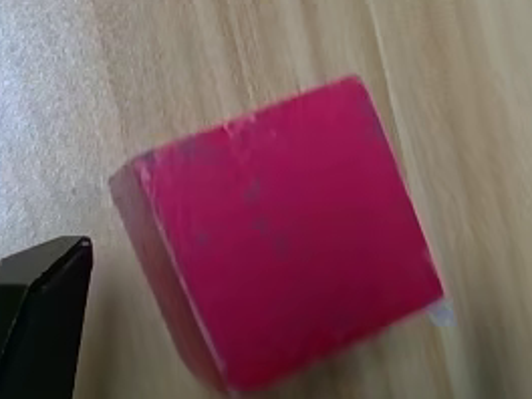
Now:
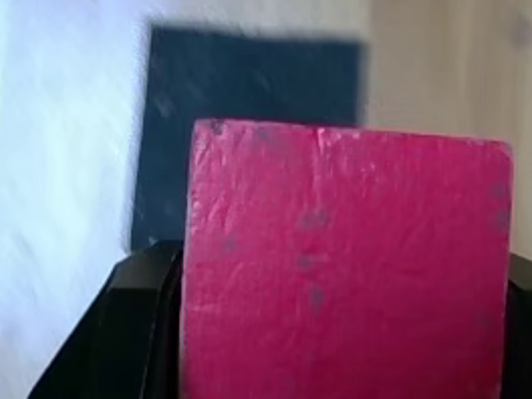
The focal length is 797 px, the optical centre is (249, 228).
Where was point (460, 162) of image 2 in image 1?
moved
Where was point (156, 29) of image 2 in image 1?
out of view
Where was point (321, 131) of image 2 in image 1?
moved
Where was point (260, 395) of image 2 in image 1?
moved
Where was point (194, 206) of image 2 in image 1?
moved
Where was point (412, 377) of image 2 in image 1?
moved
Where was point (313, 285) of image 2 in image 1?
moved
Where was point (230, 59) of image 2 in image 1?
out of view
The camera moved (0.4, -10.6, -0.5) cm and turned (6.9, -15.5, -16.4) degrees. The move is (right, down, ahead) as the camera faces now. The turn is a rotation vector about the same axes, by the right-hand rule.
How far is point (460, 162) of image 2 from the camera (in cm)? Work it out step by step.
Match in image 1: it moved, so can't triangulate
Depth: about 9.6 cm
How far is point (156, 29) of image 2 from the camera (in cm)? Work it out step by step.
Match in image 1: out of view, so can't triangulate
Depth: about 18.1 cm
